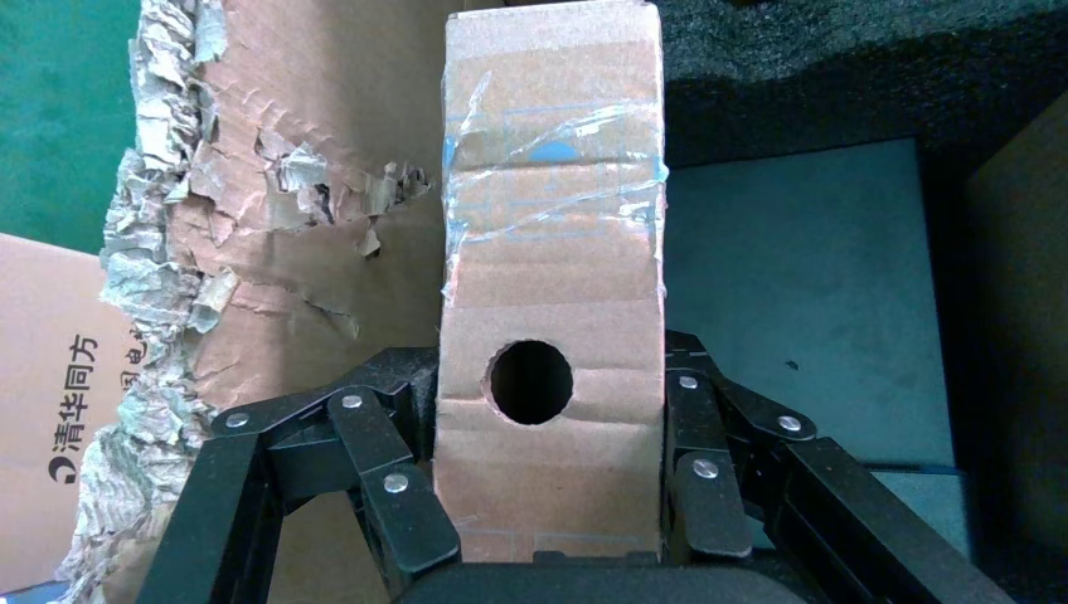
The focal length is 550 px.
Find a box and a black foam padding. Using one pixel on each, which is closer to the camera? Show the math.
Box: at (566, 246), depth: about 13.0 cm
Black foam padding: at (799, 74), depth: about 24.8 cm
Comparison: 13.0 < 24.8
Closer to the camera: box
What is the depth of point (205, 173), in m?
0.137
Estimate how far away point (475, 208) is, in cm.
13.5
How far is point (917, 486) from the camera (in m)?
0.285
